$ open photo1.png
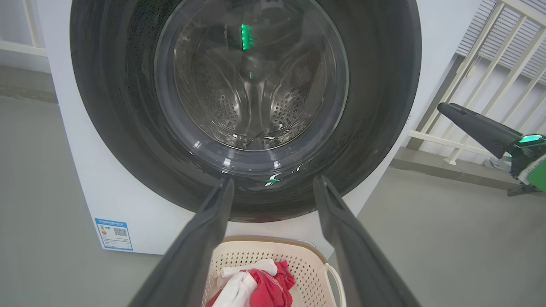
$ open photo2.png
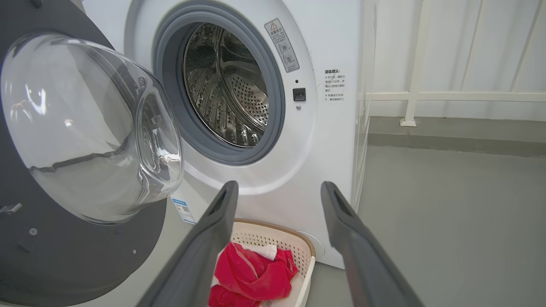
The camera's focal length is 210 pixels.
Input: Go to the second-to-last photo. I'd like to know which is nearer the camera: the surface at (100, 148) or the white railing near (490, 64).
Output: surface at (100, 148)
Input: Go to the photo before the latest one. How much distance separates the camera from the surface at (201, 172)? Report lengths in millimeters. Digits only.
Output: 382
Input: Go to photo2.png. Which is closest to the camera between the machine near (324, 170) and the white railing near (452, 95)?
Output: machine
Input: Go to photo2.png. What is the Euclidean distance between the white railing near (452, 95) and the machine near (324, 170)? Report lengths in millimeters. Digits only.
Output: 958
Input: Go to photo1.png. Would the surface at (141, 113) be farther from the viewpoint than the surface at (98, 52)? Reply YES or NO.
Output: YES.
